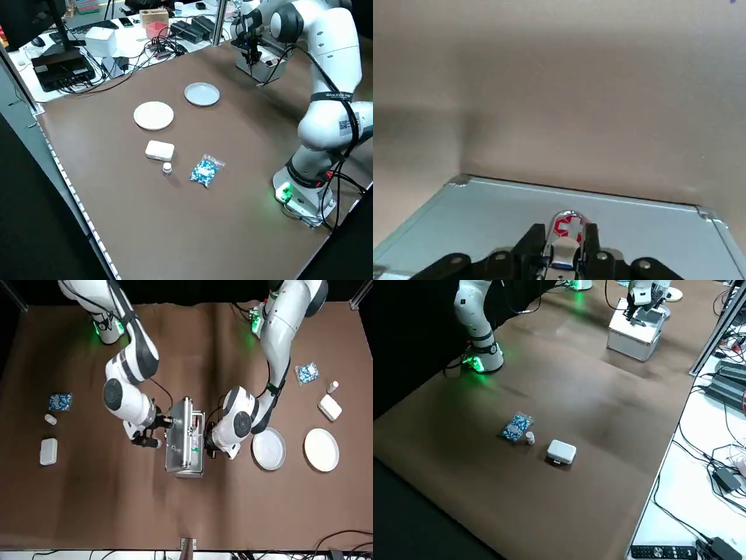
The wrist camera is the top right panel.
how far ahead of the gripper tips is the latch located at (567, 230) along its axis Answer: ~1.6 centimeters
